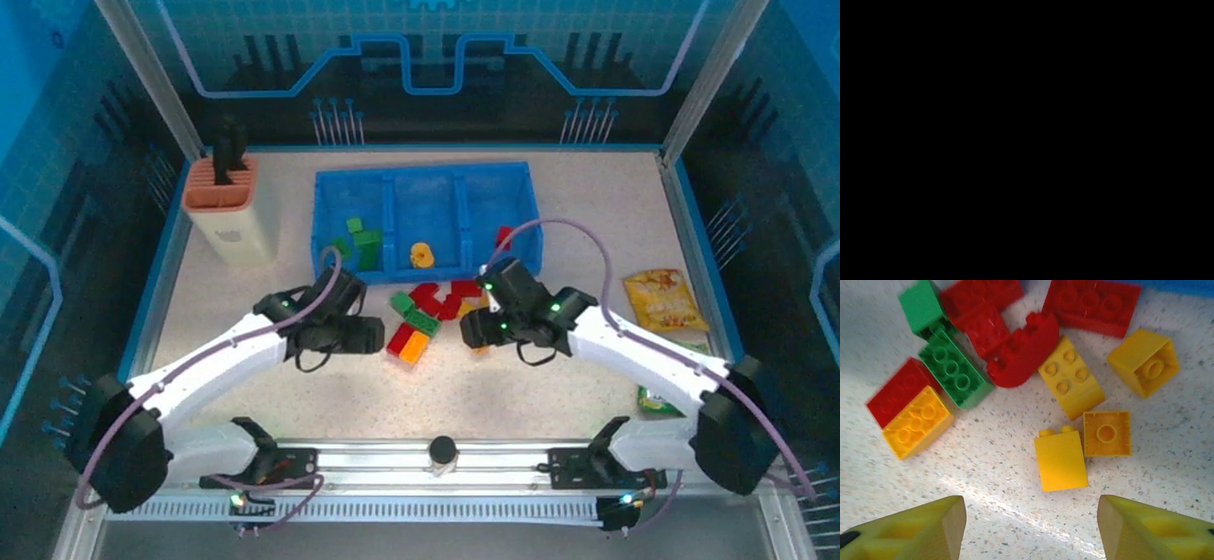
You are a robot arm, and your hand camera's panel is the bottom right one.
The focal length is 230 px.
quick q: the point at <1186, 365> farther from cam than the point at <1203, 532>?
Yes.

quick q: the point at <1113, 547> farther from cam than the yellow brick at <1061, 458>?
No.

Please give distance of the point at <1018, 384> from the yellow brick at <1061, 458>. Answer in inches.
2.4

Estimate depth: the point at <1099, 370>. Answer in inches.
7.1

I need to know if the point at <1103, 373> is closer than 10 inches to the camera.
Yes.

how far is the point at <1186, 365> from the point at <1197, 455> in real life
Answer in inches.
2.6

